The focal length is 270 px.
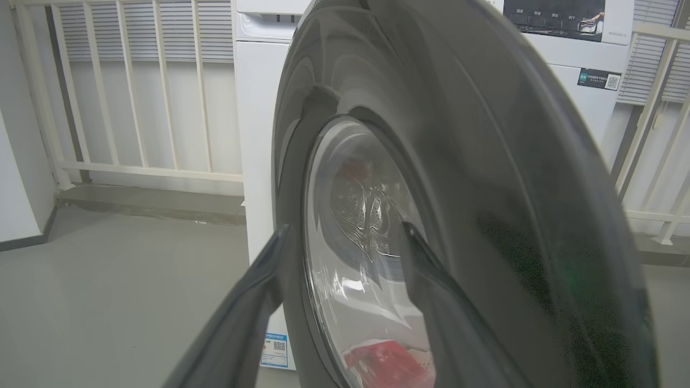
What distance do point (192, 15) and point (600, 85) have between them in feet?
4.481

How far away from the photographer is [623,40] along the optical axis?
0.372 m

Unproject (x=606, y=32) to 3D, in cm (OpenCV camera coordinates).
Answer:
(39.4, -23.8, 37.1)

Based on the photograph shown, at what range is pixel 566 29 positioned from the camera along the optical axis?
375 mm

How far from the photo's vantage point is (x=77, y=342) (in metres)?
0.646

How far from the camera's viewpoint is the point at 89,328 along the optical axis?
69.2 cm

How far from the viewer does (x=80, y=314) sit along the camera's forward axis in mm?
732

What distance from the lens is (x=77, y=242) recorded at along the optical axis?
1.082 m

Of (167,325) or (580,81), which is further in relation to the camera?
(167,325)

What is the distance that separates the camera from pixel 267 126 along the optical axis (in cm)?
42.6

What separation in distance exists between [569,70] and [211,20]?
125.0cm

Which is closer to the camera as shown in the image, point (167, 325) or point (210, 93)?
point (167, 325)

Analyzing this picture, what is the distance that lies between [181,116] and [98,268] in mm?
722

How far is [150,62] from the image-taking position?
1153mm

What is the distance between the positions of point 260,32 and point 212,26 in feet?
3.017

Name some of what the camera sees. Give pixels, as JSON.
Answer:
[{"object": "white railing", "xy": [135, 108]}]

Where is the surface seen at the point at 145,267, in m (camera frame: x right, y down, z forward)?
(-0.746, 0.294, 0.958)

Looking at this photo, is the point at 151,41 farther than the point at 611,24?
Yes
